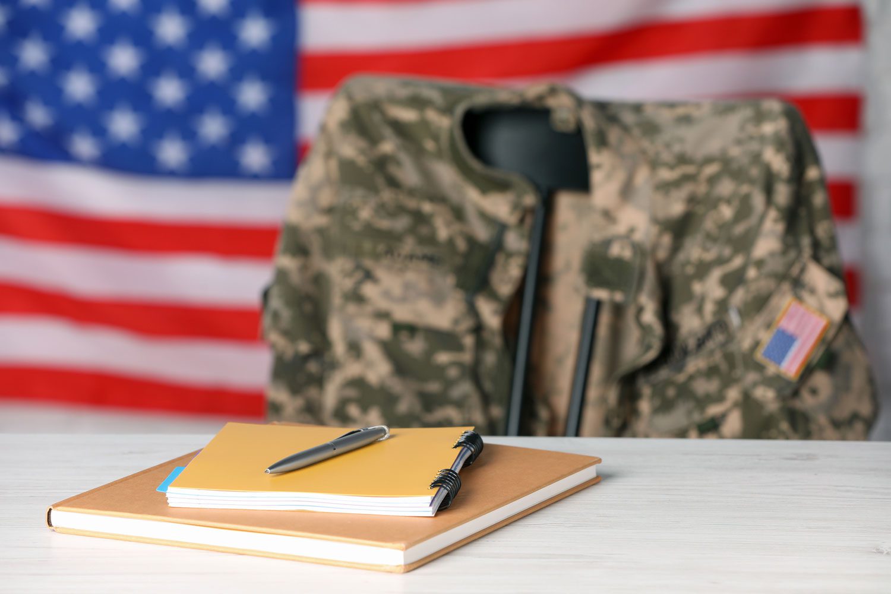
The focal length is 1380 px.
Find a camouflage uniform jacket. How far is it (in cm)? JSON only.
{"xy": [643, 251], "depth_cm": 145.0}
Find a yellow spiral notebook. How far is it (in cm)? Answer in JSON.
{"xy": [327, 479], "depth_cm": 84.2}
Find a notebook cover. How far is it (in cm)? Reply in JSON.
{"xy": [395, 533], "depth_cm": 77.1}
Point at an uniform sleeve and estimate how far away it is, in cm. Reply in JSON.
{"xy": [846, 351], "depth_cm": 146.5}
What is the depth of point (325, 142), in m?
1.571
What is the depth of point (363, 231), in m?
1.513
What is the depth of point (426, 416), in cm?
153.1
